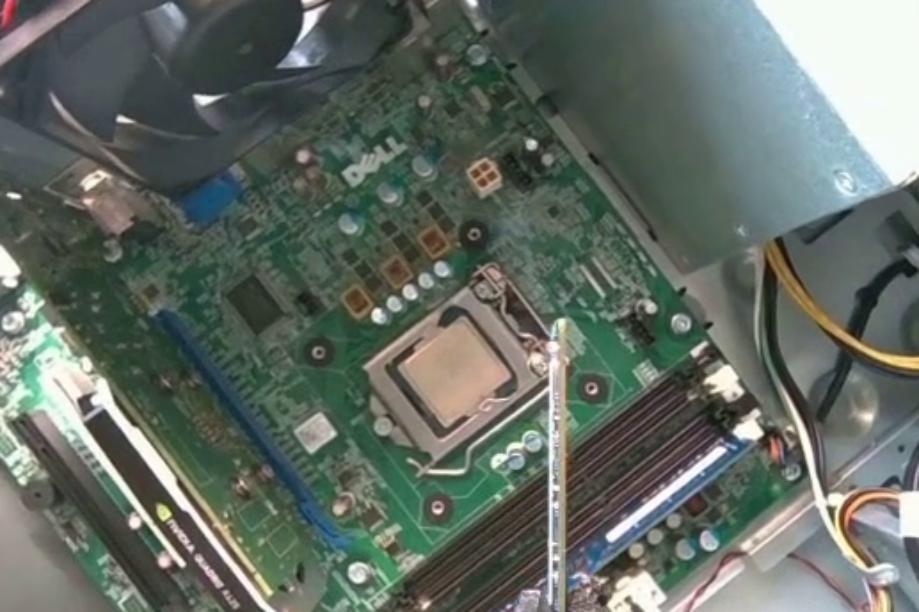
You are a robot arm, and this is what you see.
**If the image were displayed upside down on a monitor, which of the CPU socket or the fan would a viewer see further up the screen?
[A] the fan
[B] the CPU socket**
B

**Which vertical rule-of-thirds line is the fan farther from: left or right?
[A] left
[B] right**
B

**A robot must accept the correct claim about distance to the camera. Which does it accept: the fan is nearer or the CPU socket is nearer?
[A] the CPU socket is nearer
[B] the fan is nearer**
B

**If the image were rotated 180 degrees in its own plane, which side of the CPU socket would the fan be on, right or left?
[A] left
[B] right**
B

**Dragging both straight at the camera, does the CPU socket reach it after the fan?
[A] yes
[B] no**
A

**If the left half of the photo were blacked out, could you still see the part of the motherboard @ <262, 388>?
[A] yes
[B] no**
B

